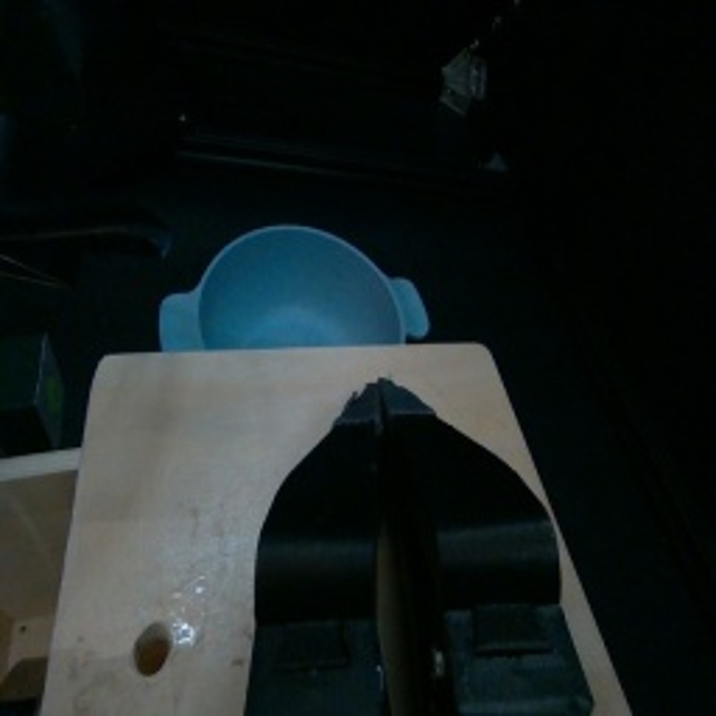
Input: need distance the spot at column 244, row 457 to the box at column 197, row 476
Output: The segment joining the spot at column 244, row 457 and the box at column 197, row 476 has a length of 0.013 m.
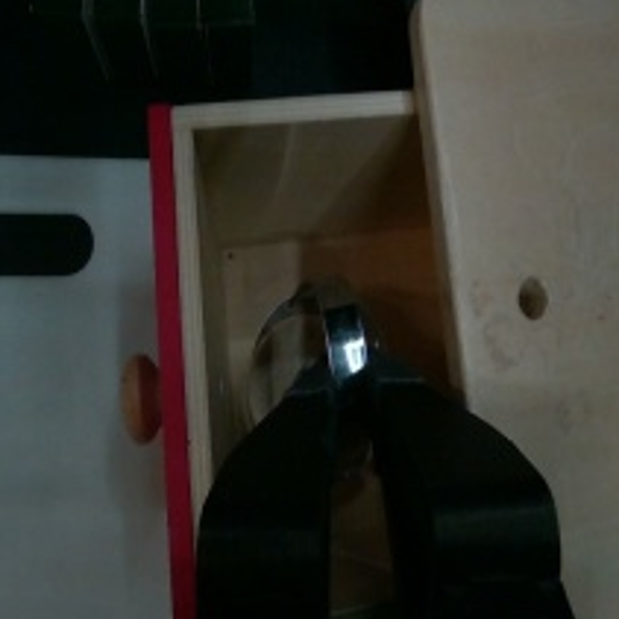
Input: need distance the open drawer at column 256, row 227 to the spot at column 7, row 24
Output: The segment joining the open drawer at column 256, row 227 and the spot at column 7, row 24 has a length of 0.149 m.
